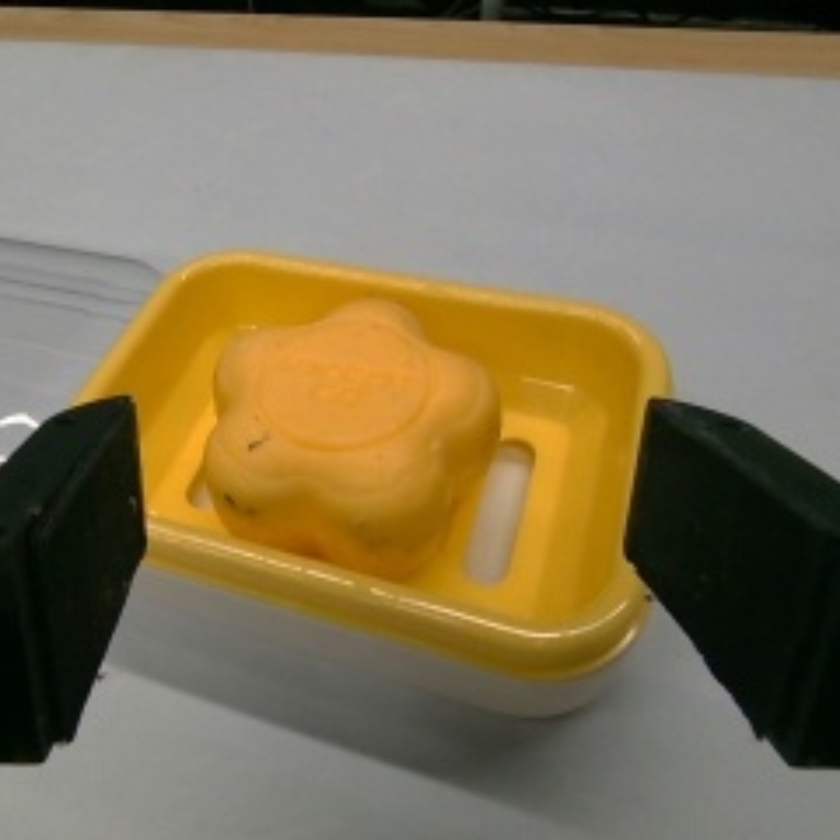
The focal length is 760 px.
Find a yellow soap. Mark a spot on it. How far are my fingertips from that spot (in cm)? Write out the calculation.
Where the fingertips would meet: pixel (380, 463), depth ≈ 11.2 cm
Yellow soap: pixel (351, 446), depth ≈ 14.9 cm
Forward = object depth − fingertip depth = 14.9 − 11.2 = 3.7 cm
Right of the fingertips ≈ -0.3 cm
Down from the fingertips ≈ -0.1 cm
Straight-line distance = √(forward² + right² + down²) = √(3.7² + (-0.3)² + (-0.1)²) = 3.7 cm
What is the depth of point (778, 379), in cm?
20.9
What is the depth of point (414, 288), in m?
0.191
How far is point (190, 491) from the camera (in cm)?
19.1
